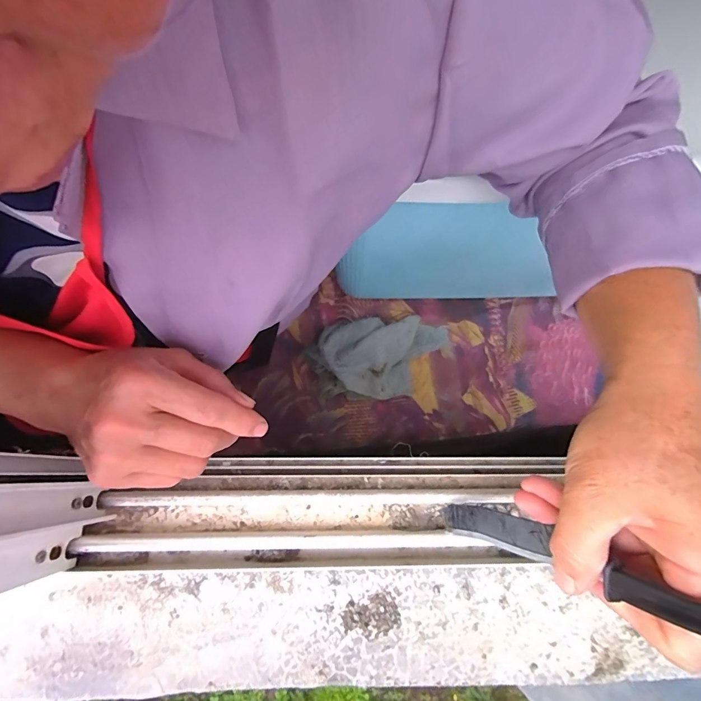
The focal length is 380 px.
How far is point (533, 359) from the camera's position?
2.130 feet

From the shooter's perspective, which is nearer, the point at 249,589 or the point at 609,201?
the point at 609,201

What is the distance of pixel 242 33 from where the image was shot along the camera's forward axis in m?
0.146

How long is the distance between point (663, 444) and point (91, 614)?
0.371 meters

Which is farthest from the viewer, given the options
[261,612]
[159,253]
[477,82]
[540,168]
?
[261,612]

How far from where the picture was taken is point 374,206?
22.6cm

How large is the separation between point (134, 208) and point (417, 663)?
354mm

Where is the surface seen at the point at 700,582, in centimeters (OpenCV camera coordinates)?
(13.6, 9.0, 14.7)

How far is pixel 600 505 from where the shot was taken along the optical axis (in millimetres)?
167

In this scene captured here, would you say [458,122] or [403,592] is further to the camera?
[403,592]

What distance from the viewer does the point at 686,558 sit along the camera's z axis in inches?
5.89

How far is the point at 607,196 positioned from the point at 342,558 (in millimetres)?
303

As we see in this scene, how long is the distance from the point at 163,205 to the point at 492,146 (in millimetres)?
189

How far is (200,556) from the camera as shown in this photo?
0.282 meters

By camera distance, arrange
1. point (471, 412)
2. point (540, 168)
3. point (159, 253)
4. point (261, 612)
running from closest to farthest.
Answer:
point (159, 253) < point (540, 168) < point (261, 612) < point (471, 412)

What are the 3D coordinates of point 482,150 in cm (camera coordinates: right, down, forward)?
(8.0, -12.1, 22.8)

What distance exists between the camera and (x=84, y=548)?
0.263 meters

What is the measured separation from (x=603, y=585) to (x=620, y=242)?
0.173 metres

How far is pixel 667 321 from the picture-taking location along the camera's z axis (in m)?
0.184

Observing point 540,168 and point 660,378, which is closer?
point 660,378

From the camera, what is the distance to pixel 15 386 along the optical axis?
0.755ft

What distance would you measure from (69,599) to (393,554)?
0.239 meters

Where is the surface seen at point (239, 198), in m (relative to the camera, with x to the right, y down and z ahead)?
(-0.054, -0.075, 0.185)
